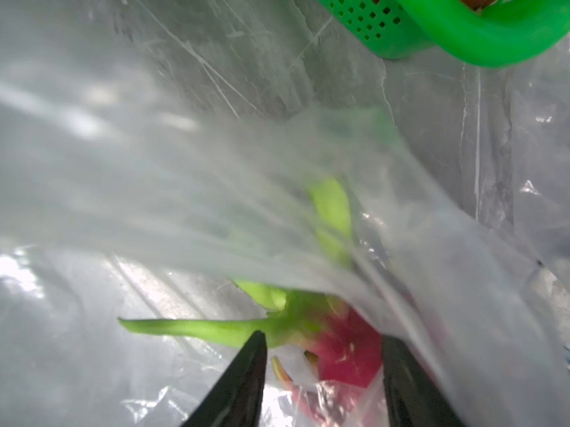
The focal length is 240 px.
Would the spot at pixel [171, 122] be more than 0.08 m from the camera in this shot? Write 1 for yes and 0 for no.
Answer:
1
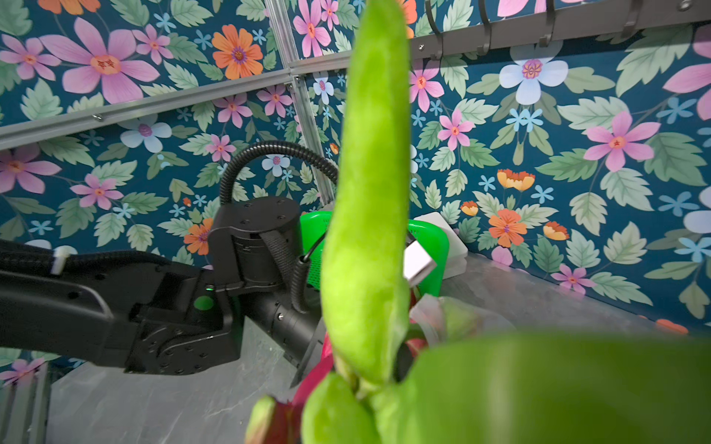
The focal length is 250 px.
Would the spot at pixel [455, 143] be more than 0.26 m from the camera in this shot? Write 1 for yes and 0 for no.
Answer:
1
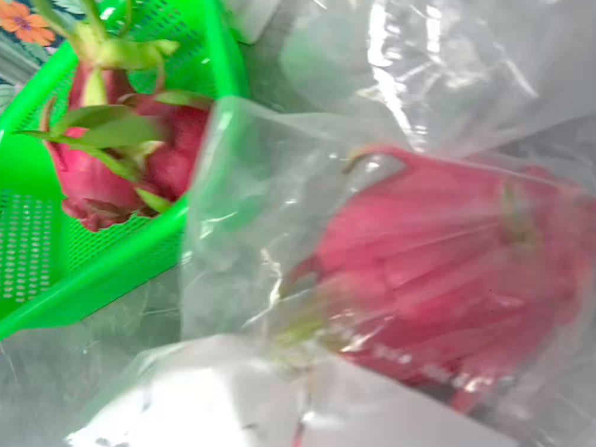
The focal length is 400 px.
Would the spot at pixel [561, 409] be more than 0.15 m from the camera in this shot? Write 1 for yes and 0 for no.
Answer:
1
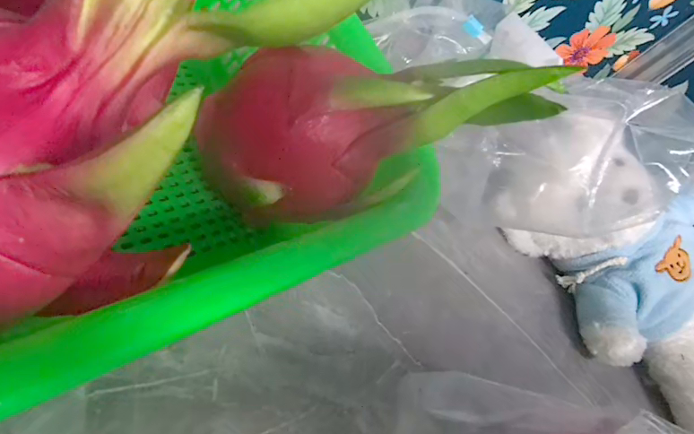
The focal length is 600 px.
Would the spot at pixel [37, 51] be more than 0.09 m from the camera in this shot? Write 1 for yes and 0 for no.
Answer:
1
